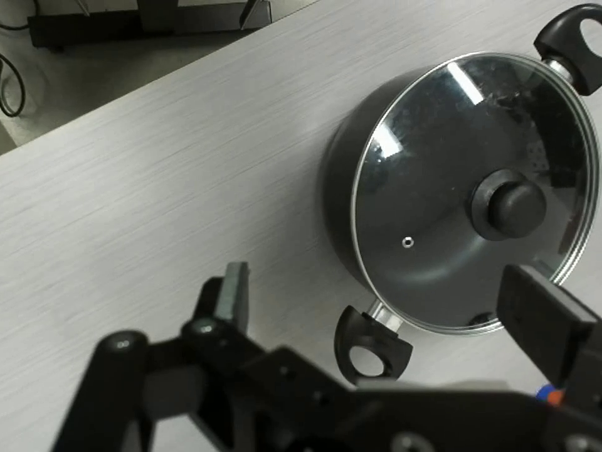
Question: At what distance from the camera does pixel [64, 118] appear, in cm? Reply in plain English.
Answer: The camera is separated from pixel [64, 118] by 127.1 cm.

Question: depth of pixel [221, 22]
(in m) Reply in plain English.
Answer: The camera sees pixel [221, 22] at a depth of 1.236 m.

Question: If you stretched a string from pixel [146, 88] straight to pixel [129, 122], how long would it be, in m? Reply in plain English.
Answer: Straight-line distance, pixel [146, 88] to pixel [129, 122]: 0.037 m.

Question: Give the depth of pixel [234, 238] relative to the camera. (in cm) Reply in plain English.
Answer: Pixel [234, 238] sits 49.5 cm from the camera.

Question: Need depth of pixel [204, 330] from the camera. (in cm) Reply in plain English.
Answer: Pixel [204, 330] is at a depth of 11.1 cm.

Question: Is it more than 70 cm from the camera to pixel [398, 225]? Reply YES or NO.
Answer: NO.

